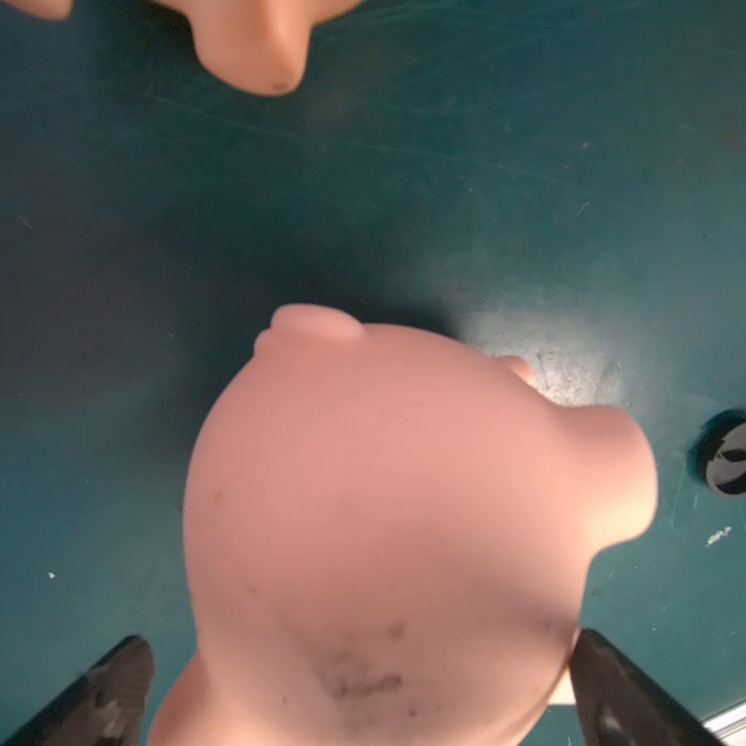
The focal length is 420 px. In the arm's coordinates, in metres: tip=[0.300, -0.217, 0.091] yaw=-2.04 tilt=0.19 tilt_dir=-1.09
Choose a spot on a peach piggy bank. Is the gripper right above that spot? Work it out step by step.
Peach piggy bank: at (403, 511)
Going straight down, the gripper lands at: (358, 624)
Gap right in the image ≈ 0.008 m
Gap up in the image ≈ 0.031 m
Image right, in the arm's axes = (cos(yaw), sin(yaw)) = (cos(-2.04), sin(-2.04)) = (-0.452, -0.892)
Image up, in the arm's axes = (-sin(yaw), cos(yaw)) = (0.892, -0.452)
Move = gap right * image right + gap up * image up = 0.008 * (-0.452, -0.892) + 0.031 * (0.892, -0.452) = (0.024, -0.021) m
Target = tip + move = (0.300, -0.217) + (0.024, -0.021) = (0.324, -0.238) m
Distance to move = sqrt(0.024^2 + (-0.021)^2) = 0.032 m
Lined up (within 0.02 m)? 0.032 >= 0.02, so no
